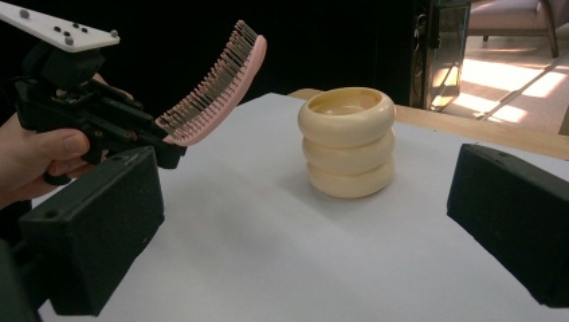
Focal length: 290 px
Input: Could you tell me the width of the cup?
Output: I'd estimate 3.8 inches.
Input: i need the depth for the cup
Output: The depth is 11.2 inches.
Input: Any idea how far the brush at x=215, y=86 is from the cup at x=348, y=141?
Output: Somewhere around 5.3 inches.
